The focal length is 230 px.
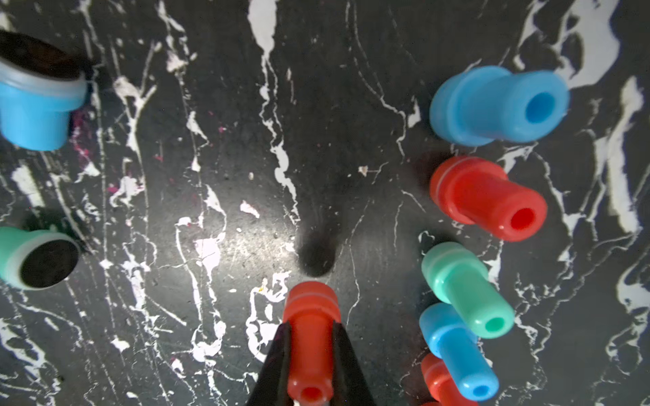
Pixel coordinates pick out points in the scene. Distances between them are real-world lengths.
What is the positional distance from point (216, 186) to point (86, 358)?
163 millimetres

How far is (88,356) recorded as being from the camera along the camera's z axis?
0.517ft

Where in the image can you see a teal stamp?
(35,258)

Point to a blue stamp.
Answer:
(38, 102)

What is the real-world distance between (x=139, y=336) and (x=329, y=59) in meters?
0.19

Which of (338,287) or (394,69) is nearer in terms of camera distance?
(394,69)

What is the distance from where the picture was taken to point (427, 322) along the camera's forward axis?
13.1 centimetres

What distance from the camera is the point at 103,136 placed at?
0.10 m

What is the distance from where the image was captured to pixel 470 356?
110 millimetres

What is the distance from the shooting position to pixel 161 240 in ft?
0.41

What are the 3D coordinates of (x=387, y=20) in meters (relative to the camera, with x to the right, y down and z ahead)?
(0.028, -0.067, 0.088)

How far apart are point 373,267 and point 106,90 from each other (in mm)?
149

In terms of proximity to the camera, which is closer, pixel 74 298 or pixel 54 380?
pixel 74 298

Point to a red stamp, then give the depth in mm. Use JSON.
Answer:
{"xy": [311, 337], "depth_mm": 86}

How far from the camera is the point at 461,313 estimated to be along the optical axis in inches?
3.86

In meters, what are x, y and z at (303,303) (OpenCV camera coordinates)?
(-0.005, 0.039, 0.096)

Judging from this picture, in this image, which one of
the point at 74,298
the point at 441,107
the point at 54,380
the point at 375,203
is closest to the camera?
the point at 441,107

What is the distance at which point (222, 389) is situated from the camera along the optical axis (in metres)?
0.17

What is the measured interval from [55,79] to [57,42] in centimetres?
2.5

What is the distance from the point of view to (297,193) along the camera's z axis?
0.11m
